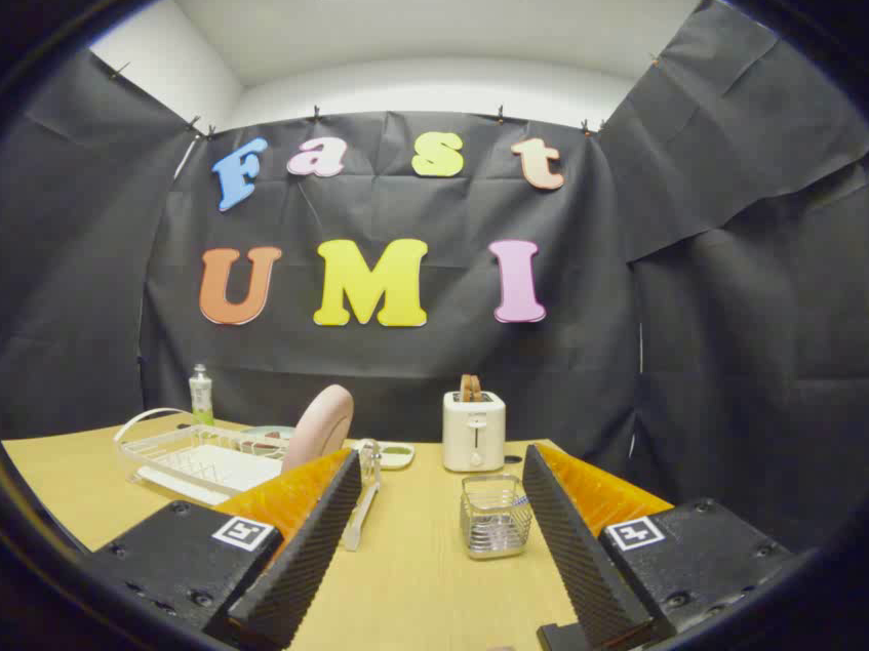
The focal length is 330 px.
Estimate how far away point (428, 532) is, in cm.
32.2
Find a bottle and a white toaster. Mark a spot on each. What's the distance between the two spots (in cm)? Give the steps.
Bottle: at (201, 395), depth ≈ 61.0 cm
White toaster: at (475, 432), depth ≈ 58.4 cm
Difference across the image ≈ 64.0 cm
Depth difference = 61.0 - 58.4 = 2.6 cm
Straight-line distance = √(difference across the image² + depth difference²) = √(64.0² + 2.6²) = 64.1 cm
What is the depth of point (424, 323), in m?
0.957
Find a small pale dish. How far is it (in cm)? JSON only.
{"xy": [396, 453], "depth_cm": 66.5}
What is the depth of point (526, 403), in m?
0.946
